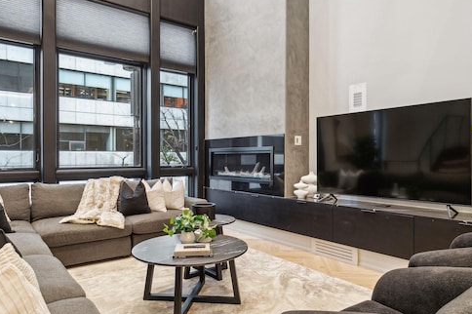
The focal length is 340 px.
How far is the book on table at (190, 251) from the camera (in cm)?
242.0
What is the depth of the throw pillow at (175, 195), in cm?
439.5
